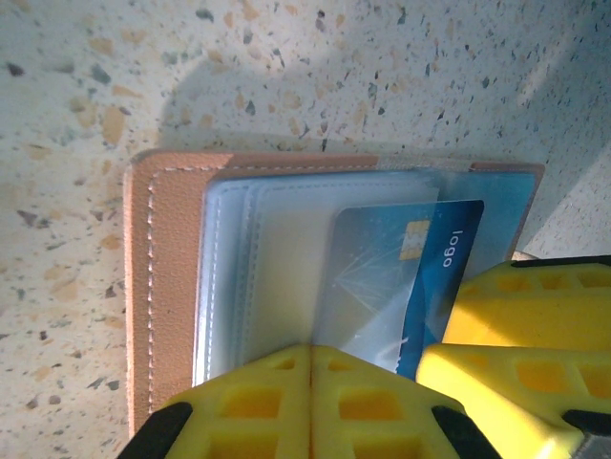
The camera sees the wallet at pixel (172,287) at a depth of 7.0 centimetres.
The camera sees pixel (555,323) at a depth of 11.3 centimetres.
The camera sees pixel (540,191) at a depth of 17.8 centimetres.
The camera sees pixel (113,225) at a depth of 6.3 centimetres.
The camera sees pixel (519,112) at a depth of 13.7 centimetres.
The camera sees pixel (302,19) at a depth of 7.1 centimetres.
